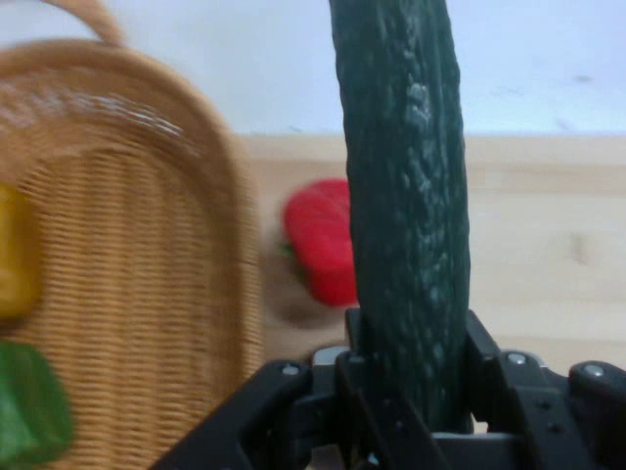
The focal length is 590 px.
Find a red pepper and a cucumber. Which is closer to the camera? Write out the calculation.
Red pepper: pixel (316, 217), depth ≈ 35.1 cm
Cucumber: pixel (398, 75), depth ≈ 13.1 cm
Depths: 13.1 < 35.1
Closer to the camera: cucumber
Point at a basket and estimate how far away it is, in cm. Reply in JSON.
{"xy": [131, 170], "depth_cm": 42.7}
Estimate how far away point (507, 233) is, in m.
0.40
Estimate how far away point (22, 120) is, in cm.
41.9
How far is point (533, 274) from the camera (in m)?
0.39
